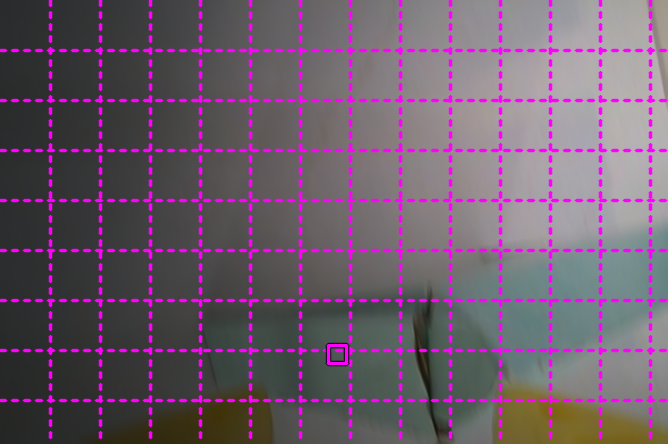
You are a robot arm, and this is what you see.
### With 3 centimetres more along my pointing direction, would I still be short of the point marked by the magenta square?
Yes

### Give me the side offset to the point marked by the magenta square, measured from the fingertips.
Left: 1.3 centimetres

